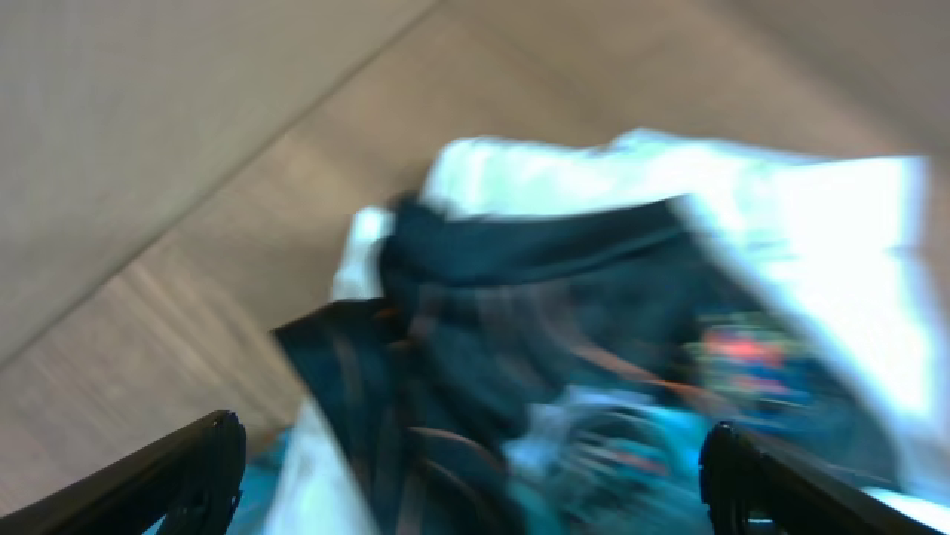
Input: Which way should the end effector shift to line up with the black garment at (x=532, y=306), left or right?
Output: right
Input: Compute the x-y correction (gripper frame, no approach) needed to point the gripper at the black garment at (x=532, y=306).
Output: 2.6 cm to the right, 4.1 cm down
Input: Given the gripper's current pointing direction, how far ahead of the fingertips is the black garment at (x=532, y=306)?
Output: around 12.0 cm
